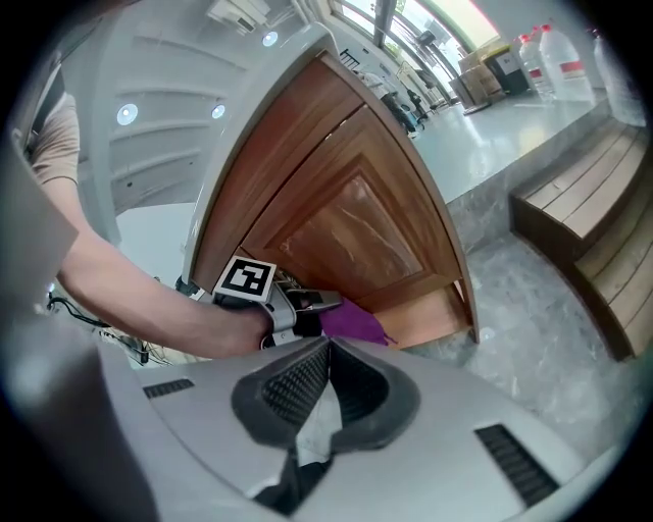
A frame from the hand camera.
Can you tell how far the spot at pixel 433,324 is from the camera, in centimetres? 44.0 centimetres.
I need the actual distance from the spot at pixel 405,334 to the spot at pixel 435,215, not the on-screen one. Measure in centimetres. 46.8 centimetres.
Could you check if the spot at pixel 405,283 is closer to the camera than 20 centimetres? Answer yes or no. No.
